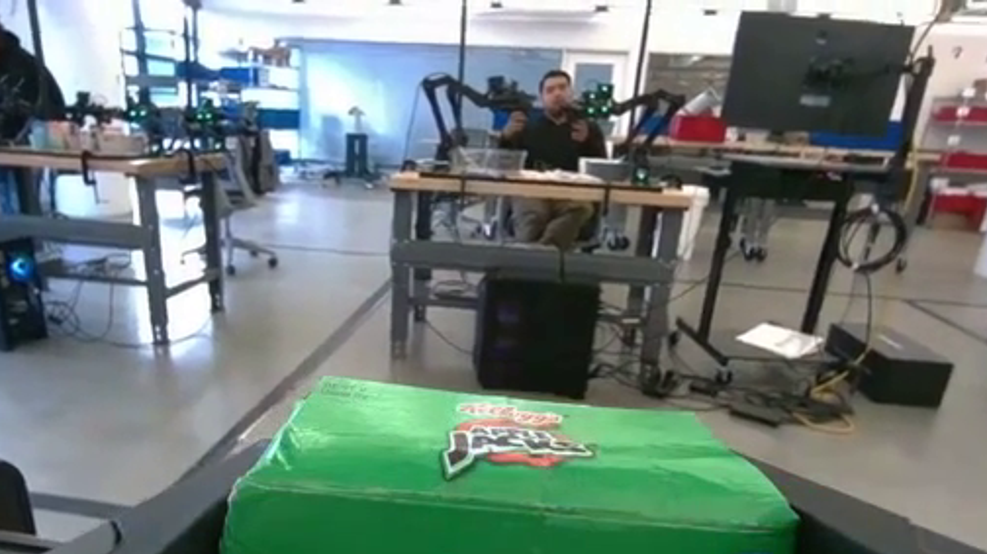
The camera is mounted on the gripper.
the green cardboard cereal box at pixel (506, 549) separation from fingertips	1.3 inches.
